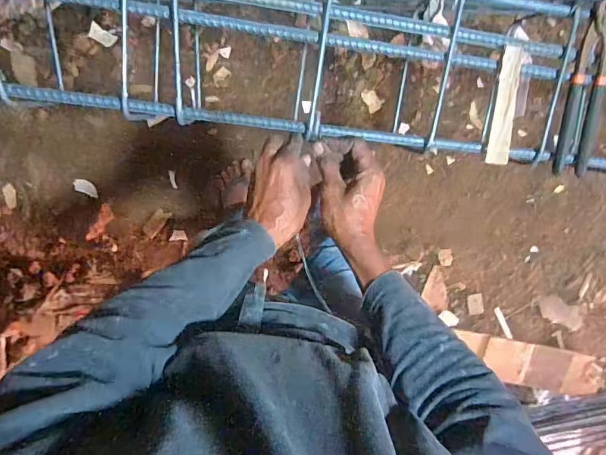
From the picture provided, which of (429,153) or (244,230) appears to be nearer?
(244,230)

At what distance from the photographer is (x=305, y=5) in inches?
48.25

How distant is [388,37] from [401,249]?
24.95 inches

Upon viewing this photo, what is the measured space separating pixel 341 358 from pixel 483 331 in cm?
117.1

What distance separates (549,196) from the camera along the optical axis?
4.249ft

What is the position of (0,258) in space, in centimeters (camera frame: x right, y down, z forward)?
(-88.6, 9.0, 133.5)

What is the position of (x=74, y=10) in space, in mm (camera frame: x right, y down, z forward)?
(-608, -583, 1184)

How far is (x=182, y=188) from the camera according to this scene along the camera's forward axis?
1293mm

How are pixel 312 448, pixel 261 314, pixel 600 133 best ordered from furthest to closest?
pixel 600 133 > pixel 261 314 > pixel 312 448

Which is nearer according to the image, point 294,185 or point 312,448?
point 312,448

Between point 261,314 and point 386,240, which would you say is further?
point 386,240

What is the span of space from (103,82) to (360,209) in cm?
104.8

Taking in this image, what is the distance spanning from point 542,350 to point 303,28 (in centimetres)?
125.3

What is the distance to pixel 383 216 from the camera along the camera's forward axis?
4.401 ft

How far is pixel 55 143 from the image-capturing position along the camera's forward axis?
1260mm

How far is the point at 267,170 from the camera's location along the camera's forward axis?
496 mm

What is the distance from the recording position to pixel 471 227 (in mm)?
1346

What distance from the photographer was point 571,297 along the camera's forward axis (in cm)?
136.0

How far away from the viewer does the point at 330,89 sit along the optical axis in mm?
1262

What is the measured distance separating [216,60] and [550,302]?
1.29m

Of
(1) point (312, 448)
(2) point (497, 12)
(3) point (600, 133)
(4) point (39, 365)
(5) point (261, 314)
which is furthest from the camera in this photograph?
(3) point (600, 133)

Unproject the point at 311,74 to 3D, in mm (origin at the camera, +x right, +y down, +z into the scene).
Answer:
(27, -442, 1225)

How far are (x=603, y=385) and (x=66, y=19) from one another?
202.7cm
